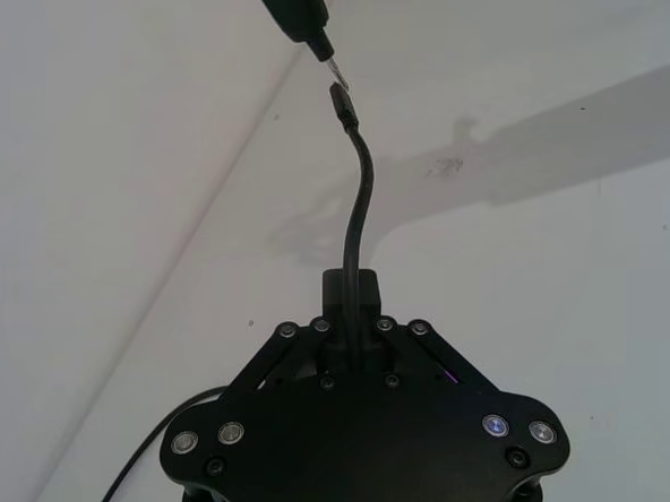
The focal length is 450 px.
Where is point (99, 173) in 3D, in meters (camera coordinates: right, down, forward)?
(-0.236, -0.077, 0.442)

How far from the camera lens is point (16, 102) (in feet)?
1.281

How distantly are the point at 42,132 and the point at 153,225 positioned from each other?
0.437 ft

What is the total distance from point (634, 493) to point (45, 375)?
440 millimetres

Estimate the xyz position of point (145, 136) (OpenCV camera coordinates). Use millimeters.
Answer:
(-201, -122, 470)

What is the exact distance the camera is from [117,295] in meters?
0.450

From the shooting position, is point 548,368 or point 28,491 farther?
point 28,491

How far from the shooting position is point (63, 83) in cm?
41.7

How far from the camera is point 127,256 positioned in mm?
463

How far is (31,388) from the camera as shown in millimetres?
389

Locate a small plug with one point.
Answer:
[343, 98]

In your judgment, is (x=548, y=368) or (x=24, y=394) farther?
(x=24, y=394)

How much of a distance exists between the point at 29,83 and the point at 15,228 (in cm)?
13.3

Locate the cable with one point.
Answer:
(363,193)

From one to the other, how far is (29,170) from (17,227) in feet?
0.176

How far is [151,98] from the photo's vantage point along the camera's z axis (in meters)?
0.469

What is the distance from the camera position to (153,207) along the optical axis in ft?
1.585

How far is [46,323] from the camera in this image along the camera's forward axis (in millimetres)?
402
